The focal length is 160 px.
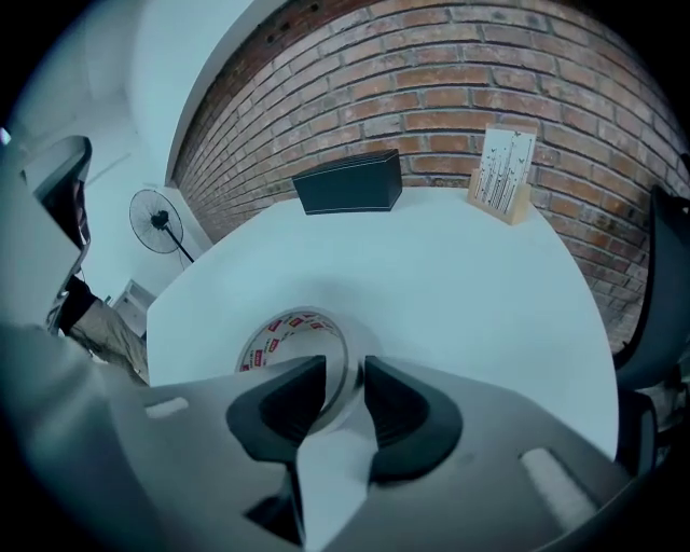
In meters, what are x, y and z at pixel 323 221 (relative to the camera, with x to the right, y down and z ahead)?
(-0.040, -0.106, 0.327)

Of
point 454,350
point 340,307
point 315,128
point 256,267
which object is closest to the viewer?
point 454,350

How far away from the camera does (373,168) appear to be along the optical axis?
0.778 ft

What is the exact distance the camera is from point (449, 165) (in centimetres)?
36.4

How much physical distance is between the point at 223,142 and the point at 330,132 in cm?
74.7

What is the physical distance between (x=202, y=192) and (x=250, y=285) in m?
1.78

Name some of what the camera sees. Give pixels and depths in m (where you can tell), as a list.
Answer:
- black box (348, 181): 0.274 m
- wooden stand (502, 173)
- white bench (453, 279): 0.151 m

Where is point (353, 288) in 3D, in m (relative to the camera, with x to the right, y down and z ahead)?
(0.011, 0.018, 0.179)

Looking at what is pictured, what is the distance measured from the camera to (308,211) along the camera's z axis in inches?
14.69

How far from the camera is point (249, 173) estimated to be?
0.76 metres

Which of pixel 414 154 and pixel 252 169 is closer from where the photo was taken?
pixel 414 154

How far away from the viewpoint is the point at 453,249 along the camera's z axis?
18.0 centimetres

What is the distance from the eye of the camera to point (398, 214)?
27.3cm

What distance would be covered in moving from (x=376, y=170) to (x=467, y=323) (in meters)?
0.25

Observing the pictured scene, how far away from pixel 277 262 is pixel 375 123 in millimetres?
484

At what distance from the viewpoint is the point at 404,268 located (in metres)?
0.18

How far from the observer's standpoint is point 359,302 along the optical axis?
0.16 metres

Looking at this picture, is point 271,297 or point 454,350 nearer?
point 454,350
